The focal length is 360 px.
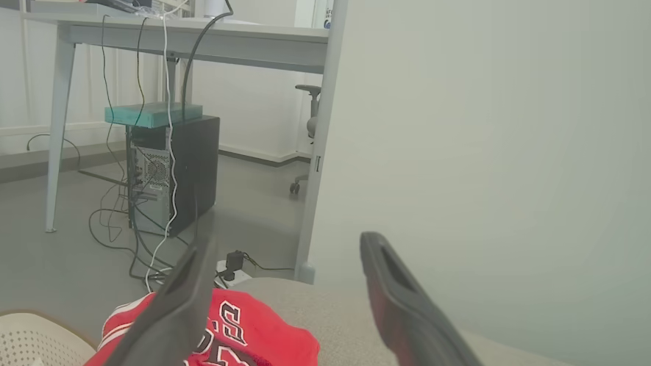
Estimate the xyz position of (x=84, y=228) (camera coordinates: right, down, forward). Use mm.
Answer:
(-997, 186, 1396)

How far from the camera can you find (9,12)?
65.74 inches

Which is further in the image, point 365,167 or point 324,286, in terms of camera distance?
point 324,286

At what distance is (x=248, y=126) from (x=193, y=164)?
4.887ft

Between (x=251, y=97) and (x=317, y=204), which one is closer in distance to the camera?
(x=317, y=204)

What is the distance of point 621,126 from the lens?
624mm

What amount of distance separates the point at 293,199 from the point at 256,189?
0.879ft

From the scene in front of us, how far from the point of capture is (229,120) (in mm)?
2984

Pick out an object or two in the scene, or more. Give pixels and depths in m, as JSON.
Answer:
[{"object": "desk", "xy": [206, 40], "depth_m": 0.900}]

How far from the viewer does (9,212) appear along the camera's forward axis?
1428 millimetres

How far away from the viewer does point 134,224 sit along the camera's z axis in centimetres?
136.0

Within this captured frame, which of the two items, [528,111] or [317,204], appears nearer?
[528,111]

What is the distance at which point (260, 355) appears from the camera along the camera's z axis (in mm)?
301

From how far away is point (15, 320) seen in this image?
636mm

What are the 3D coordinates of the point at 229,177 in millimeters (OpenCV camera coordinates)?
(-681, -39, 2541)

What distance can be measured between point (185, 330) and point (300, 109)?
2.931m

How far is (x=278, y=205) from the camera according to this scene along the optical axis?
2103mm

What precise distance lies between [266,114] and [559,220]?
246.2cm
